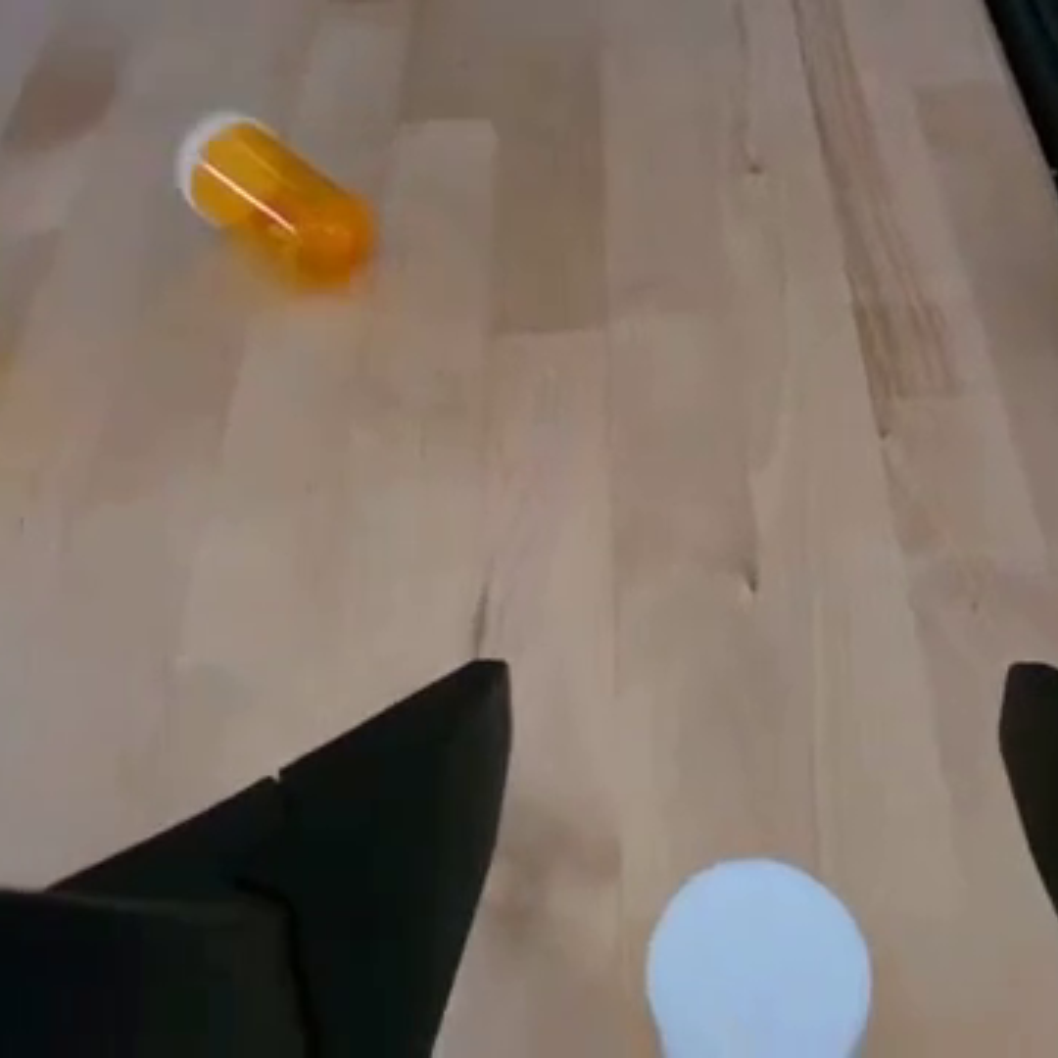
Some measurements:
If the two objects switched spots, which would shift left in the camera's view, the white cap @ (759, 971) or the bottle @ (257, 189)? the white cap
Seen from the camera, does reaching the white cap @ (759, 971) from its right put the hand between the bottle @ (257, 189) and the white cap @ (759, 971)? no
